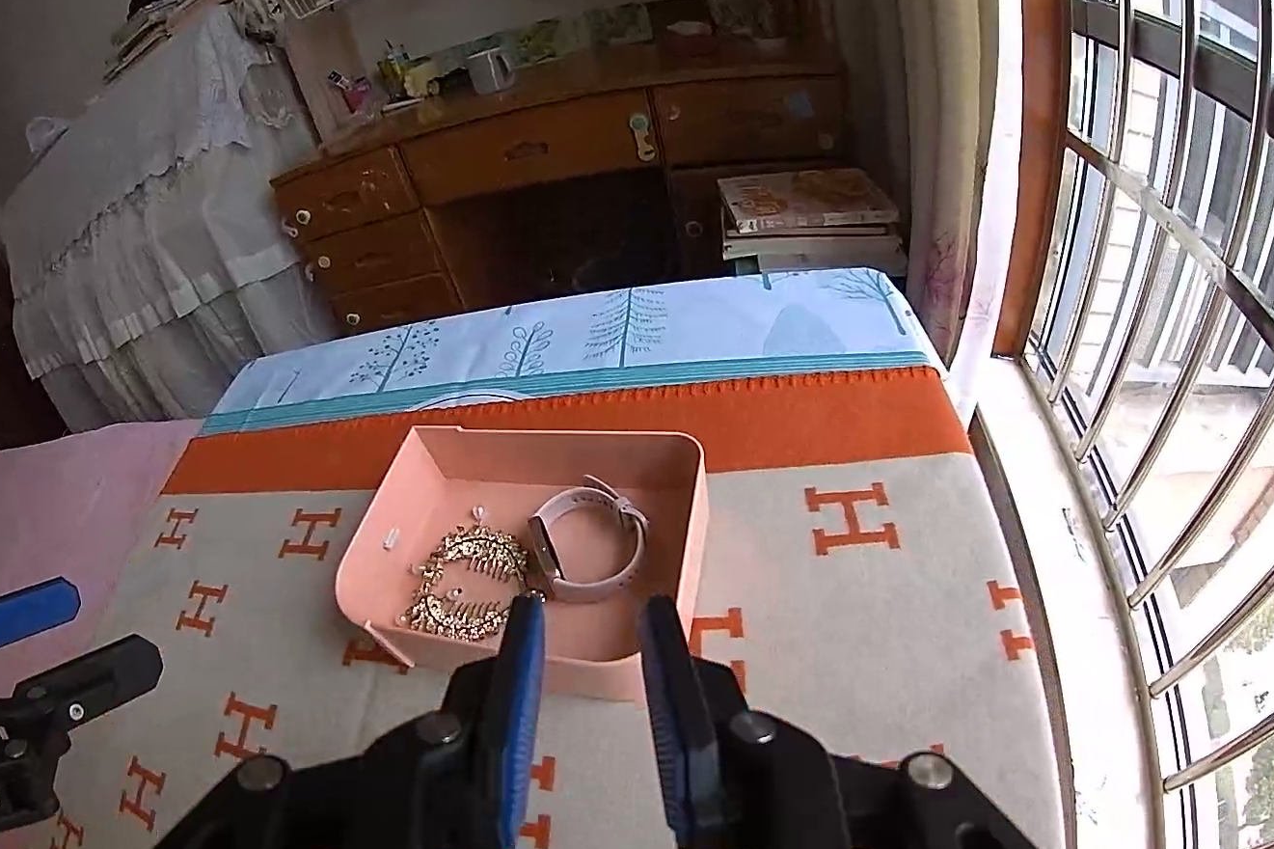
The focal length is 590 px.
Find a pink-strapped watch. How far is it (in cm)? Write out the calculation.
Location: (596, 494)
Edges: (540, 571), (640, 510)
Size in pixels = sqrt((640 - 540)^2 + (571 - 510)^2) = 117 px
Actual size: about 6.0 cm
Distance from the camera = focal length * actual size / size in pixels = 590 * 6.0 / 117 = 30.3 cm
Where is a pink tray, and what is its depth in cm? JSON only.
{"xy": [441, 472], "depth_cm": 37.5}
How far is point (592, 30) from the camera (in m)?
1.20
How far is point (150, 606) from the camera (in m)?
0.37
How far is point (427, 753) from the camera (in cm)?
7.1
